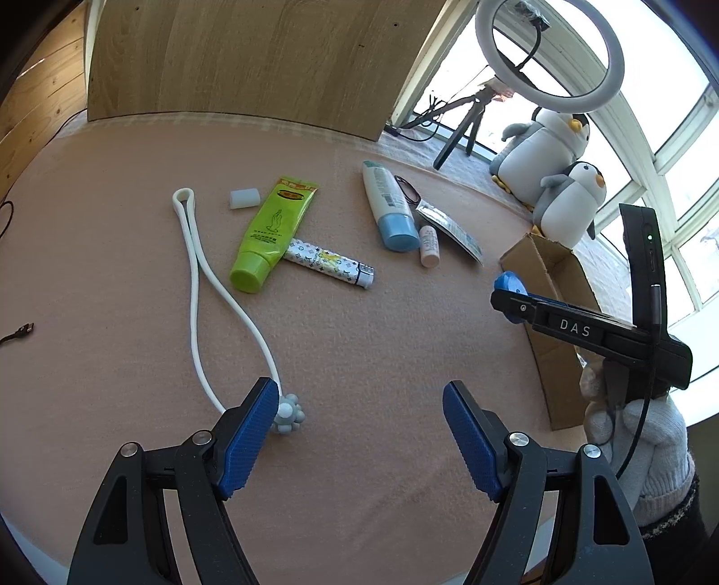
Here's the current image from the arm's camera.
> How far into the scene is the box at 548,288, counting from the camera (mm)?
280
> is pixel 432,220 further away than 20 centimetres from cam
Yes.
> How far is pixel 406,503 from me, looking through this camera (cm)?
17.3
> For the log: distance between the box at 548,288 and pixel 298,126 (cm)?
41.8
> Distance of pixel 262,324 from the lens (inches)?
7.9
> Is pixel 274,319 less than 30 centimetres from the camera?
Yes.
